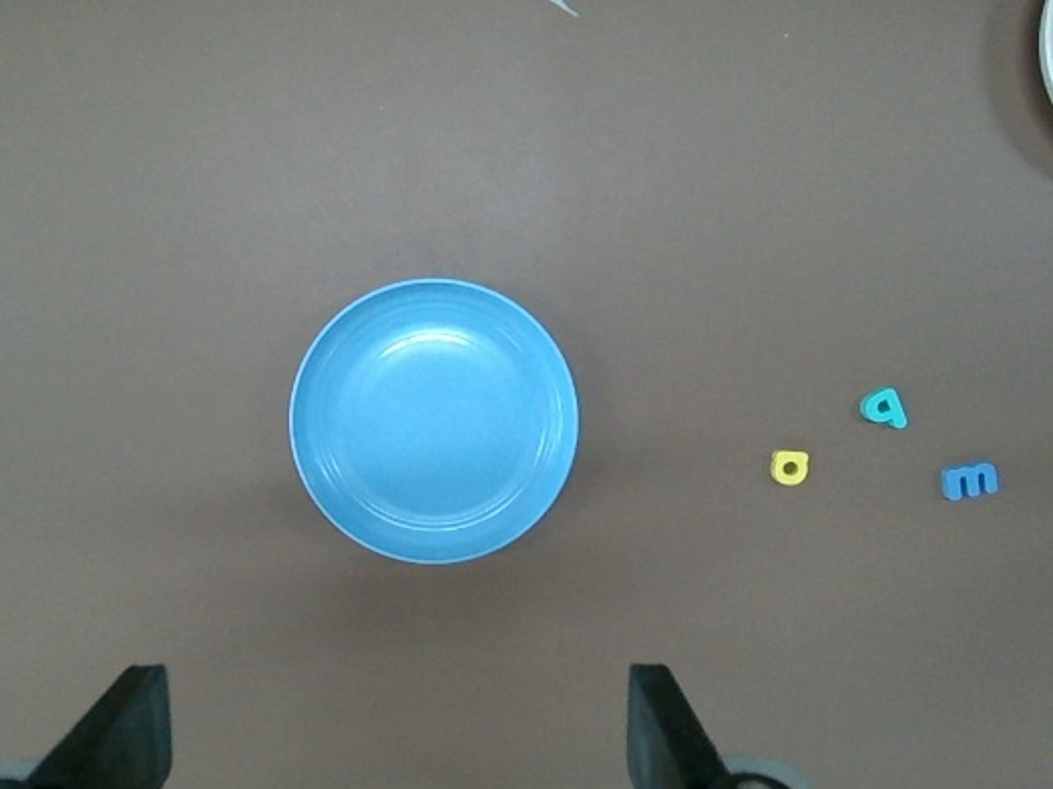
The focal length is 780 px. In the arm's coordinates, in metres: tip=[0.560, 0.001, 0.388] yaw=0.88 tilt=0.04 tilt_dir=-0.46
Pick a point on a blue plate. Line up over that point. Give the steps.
Blue plate: at (431, 420)
Where the gripper would land: (431, 407)
Gap right in the image ≈ 0.000 m
Gap up in the image ≈ -0.009 m
Image right, in the arm's axes = (cos(yaw), sin(yaw)) = (cos(0.88), sin(0.88)) = (0.637, 0.771)
Image up, in the arm's axes = (-sin(yaw), cos(yaw)) = (-0.771, 0.637)
Move = gap right · image right + gap up · image up = 0.000 · (0.637, 0.771) + (-0.009) · (-0.771, 0.637) = (0.007, -0.006) m
Target = tip + move = (0.560, 0.001) + (0.007, -0.006) = (0.567, -0.005) m
Distance to move = √(0.007² + (-0.006)²) = 0.009 m
Lined up before the move (within 0.02 m)? 0.009 < 0.02, so yes
